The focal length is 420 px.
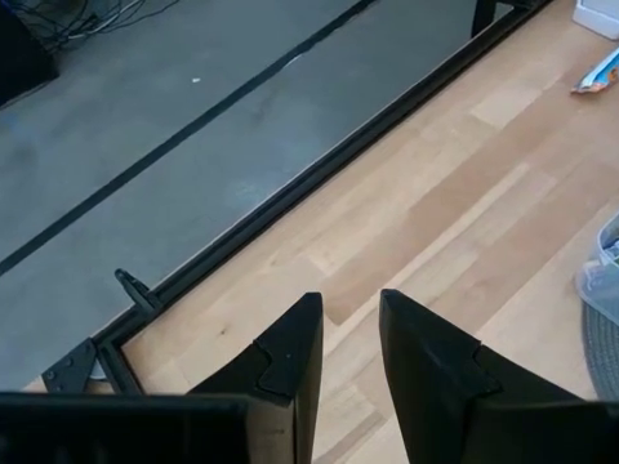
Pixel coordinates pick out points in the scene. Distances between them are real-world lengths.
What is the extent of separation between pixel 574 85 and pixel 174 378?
590mm

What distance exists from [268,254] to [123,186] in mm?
1591

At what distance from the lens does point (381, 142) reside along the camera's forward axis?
53.8cm

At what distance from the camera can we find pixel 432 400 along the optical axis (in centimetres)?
7.0

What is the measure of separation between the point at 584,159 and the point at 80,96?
2503 mm

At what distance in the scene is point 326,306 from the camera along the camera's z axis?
43.7 cm

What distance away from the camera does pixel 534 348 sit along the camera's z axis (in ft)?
1.25

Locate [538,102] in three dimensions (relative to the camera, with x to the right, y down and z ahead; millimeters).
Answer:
(287, -163, 529)

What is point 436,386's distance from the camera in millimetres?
68

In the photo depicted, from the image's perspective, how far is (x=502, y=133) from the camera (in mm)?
514

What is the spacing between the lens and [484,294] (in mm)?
415

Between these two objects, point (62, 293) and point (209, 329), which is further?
point (62, 293)

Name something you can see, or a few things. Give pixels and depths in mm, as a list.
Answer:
- black frame rail (299, 187): 512 mm

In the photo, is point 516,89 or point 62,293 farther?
point 62,293

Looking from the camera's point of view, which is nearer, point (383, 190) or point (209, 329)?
point (209, 329)

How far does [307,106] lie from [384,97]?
34.2 cm

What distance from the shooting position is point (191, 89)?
2.12 metres

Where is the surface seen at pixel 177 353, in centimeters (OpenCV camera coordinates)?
(-14.1, 12.9, 43.7)
